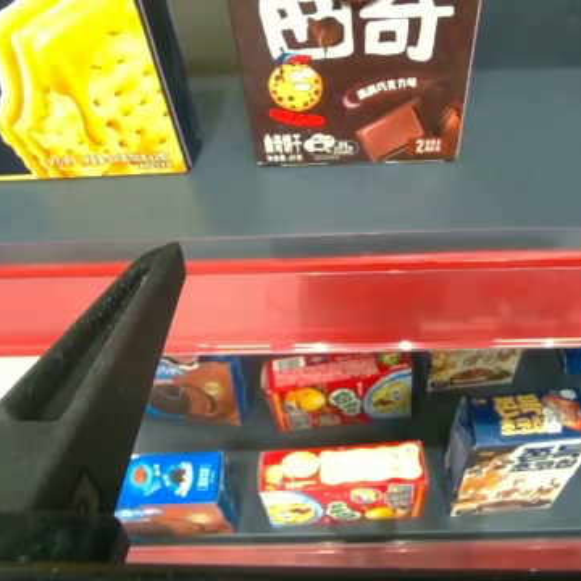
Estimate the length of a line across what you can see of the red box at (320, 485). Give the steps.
True span ≈ 15.5 cm
Edges: (260, 490), (426, 478)
Span in the image = √((426 − 260)² + (490 − 478)²) = 166 px
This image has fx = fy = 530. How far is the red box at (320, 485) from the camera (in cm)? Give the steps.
Distance from the camera = focal length × true span ÷ span in the image = 530 × 15.5 ÷ 166 = 49.5 cm
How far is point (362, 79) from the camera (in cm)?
20.3
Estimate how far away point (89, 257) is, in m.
0.216
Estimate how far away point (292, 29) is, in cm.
19.0
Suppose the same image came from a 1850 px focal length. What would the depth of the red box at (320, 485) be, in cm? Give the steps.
Distance from the camera = focal length × true span ÷ span in the image = 1850 × 15.5 ÷ 166 = 172.7 cm
